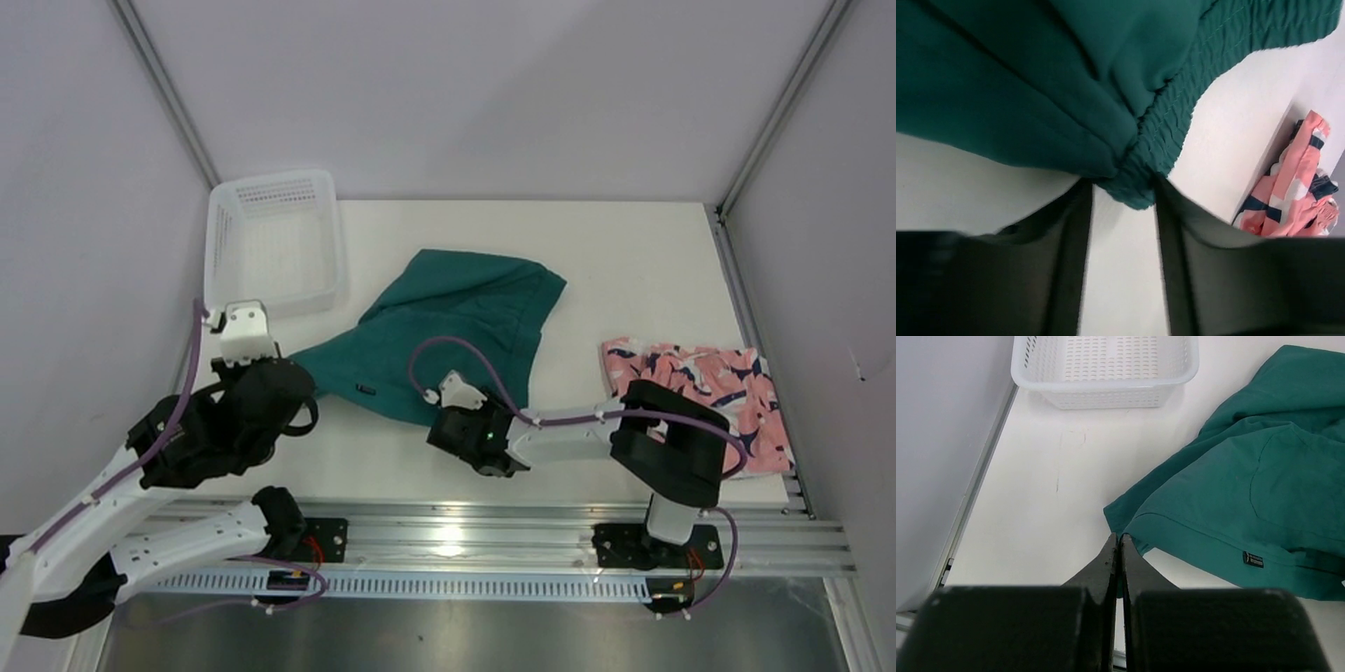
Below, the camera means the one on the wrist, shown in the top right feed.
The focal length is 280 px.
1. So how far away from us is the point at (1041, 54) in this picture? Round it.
Approximately 0.11 meters.
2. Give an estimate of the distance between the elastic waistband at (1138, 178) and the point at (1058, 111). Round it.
About 0.06 meters.
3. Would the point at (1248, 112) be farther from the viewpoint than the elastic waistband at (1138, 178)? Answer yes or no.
Yes
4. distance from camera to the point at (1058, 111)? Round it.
0.12 meters, roughly.
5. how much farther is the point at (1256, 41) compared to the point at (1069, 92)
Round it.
by 0.08 meters
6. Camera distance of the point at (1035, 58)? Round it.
I'd estimate 0.11 meters.
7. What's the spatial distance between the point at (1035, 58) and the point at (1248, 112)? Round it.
Approximately 0.20 meters.
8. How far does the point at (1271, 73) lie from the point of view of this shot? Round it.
About 0.26 meters.
